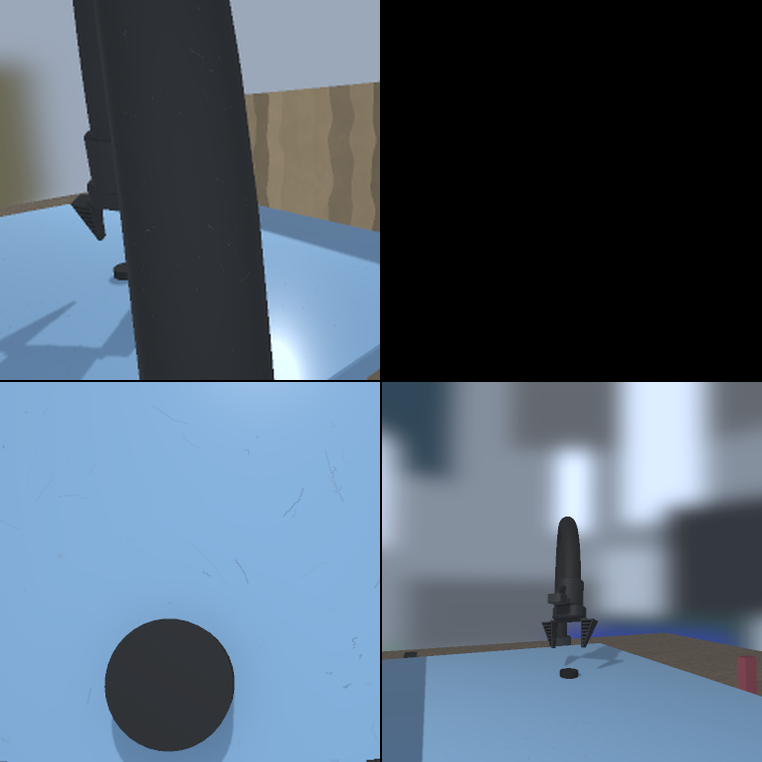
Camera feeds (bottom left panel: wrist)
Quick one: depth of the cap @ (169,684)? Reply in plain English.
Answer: The distance from the camera to the cap @ (169,684) is 16.0 cm.
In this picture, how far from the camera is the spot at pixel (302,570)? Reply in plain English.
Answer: The spot at pixel (302,570) is at a depth of 17.5 cm.
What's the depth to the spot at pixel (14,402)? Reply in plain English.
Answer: From where the picture was taken, the spot at pixel (14,402) is about 20.5 cm away.
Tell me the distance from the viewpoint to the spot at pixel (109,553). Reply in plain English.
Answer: The spot at pixel (109,553) has a depth from the camera of 18.7 cm.
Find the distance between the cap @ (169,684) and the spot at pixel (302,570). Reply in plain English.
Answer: Taking depth into account, the cap @ (169,684) and the spot at pixel (302,570) are 6.6 cm apart.
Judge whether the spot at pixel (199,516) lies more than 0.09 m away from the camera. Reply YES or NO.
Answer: YES
